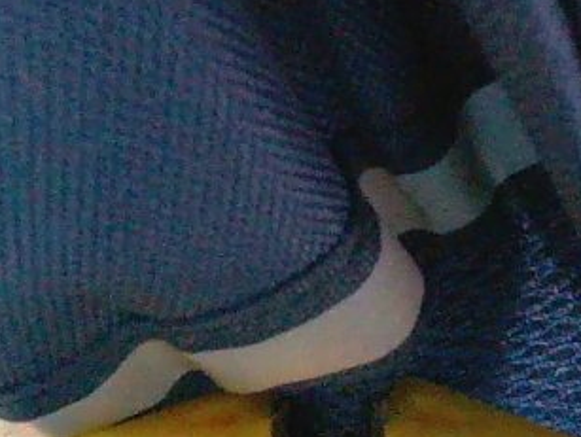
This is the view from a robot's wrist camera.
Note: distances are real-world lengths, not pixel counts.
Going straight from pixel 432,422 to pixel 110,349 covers 3.4 centimeters.
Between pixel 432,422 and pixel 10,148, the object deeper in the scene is pixel 432,422.
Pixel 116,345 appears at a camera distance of 7.0 centimeters.
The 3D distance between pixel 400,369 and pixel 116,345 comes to 2.7 centimeters.
